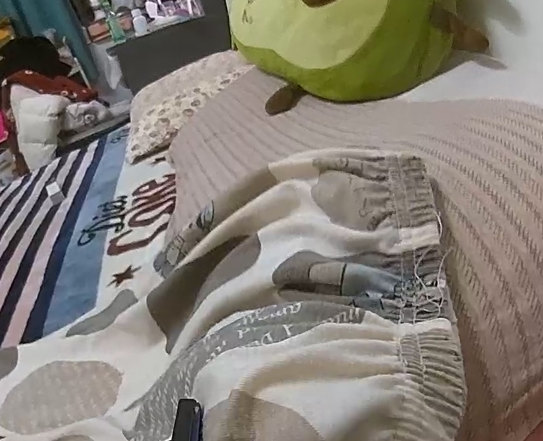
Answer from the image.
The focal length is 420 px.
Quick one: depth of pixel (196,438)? 9.0 centimetres
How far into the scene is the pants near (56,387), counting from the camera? 26.9 centimetres
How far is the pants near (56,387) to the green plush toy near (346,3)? 47.9 centimetres
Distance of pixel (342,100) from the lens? 47.3 centimetres
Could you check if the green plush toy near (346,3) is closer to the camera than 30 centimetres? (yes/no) no
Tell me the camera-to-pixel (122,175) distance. 76.9 centimetres
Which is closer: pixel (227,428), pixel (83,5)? pixel (227,428)
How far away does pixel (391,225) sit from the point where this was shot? 18.9 centimetres
